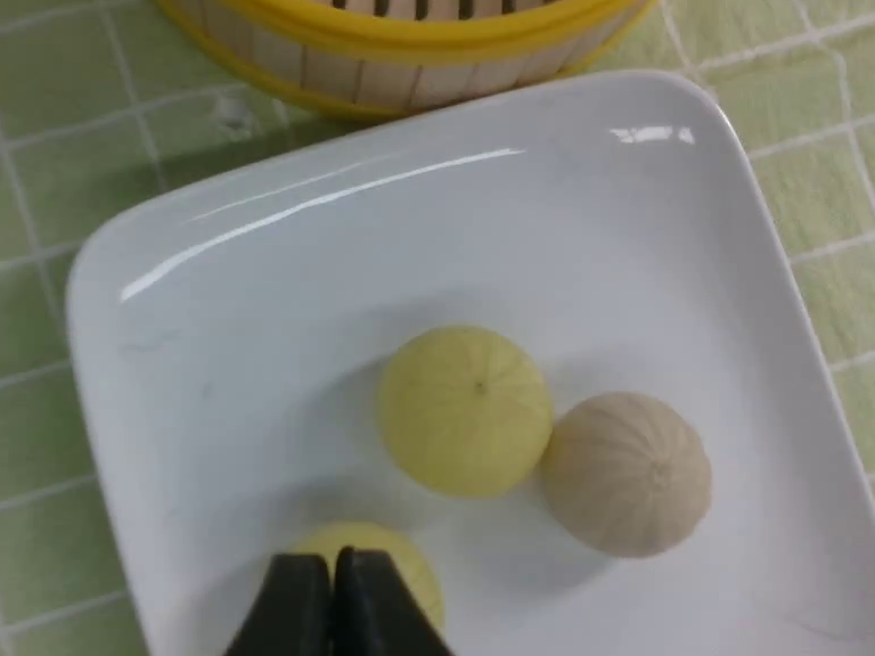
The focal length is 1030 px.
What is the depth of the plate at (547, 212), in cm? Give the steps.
True size ≈ 23.8 cm
Edges: (128, 574), (828, 377)
Apparent size = √((828 − 128)² + (574 − 377)²) = 727 px
Depth = focal length × true size ÷ apparent size = 1030 × 23.8 ÷ 727 = 33.7 cm
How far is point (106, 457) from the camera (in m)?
0.328
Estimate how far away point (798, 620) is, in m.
0.343
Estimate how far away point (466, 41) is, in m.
0.301
